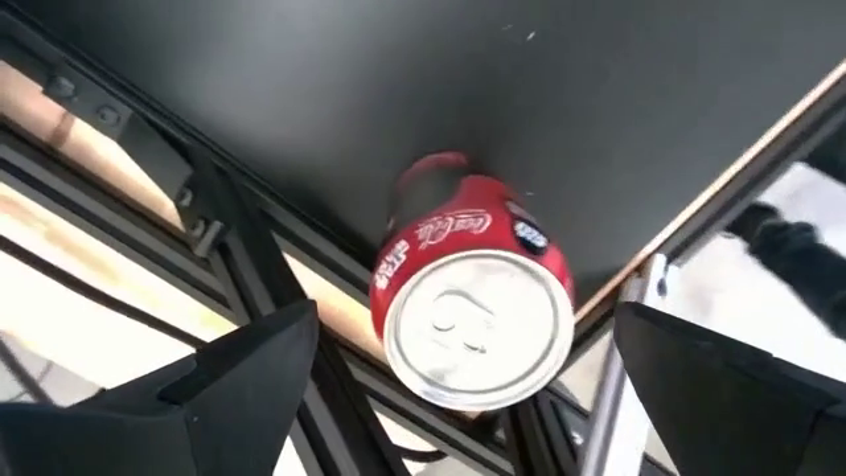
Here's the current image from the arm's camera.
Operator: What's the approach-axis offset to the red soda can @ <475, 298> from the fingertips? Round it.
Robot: 0.03 metres
